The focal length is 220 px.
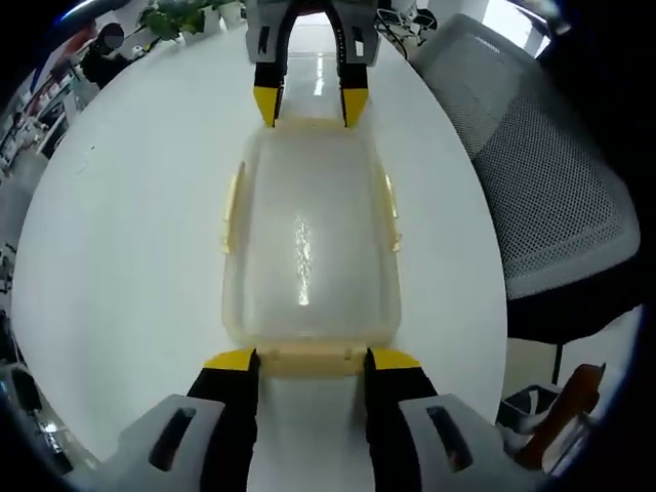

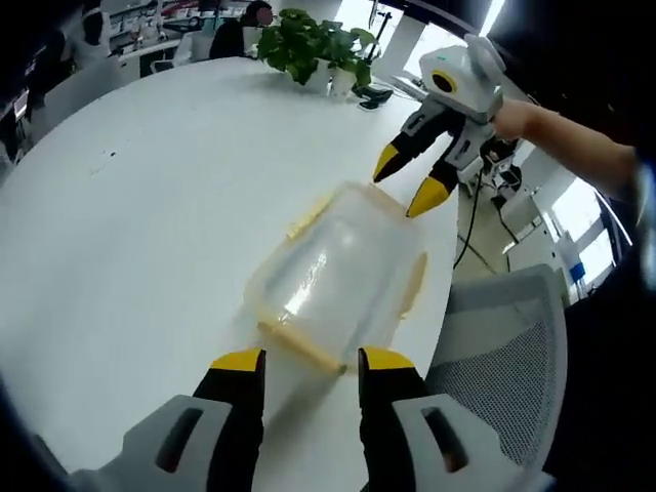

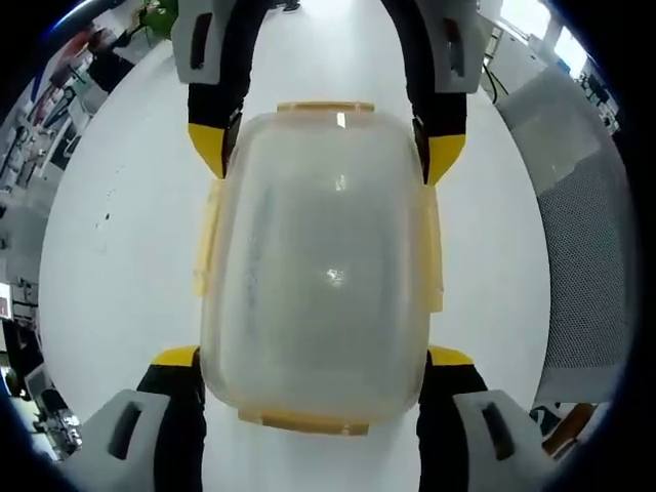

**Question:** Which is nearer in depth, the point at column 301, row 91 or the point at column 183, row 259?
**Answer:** the point at column 183, row 259

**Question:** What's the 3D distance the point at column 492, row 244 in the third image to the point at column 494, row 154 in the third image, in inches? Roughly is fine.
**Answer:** 5in

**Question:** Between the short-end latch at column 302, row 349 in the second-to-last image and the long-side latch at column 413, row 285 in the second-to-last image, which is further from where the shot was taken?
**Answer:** the long-side latch

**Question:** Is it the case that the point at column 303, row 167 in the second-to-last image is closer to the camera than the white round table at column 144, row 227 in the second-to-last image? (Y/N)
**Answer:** N

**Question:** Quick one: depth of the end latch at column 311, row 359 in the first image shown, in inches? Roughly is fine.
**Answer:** 4in

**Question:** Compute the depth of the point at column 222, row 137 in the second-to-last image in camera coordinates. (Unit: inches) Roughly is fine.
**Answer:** 12in

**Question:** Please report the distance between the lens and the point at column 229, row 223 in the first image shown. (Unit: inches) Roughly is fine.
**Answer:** 6in

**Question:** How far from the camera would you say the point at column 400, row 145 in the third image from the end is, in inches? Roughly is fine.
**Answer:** 7in

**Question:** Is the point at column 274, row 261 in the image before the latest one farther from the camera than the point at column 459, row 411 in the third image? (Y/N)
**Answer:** Y

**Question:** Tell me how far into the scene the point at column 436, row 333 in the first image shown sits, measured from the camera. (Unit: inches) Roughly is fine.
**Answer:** 5in

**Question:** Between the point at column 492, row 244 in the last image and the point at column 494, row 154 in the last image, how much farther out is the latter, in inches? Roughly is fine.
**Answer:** 1in

